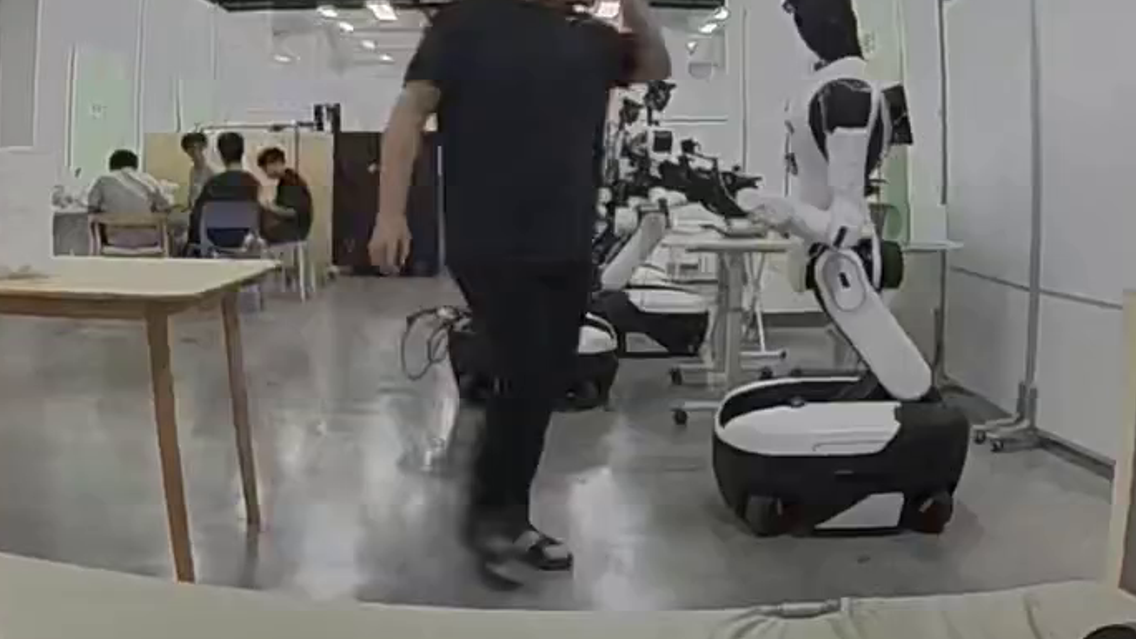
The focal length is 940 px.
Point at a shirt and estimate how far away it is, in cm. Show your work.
Location: (523, 75)
Endpoints: (478, 261), (533, 3)
Size in the image = sqrt((533 - 478)^2 + (261 - 3)^2) = 264 px
Real size: about 65.3 cm
Depth = focal length * real size / size in the image = 940 * 65.3 / 264 = 232.5 cm
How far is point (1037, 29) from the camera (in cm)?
310.3
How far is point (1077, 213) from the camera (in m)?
2.87
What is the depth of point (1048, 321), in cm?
300.5
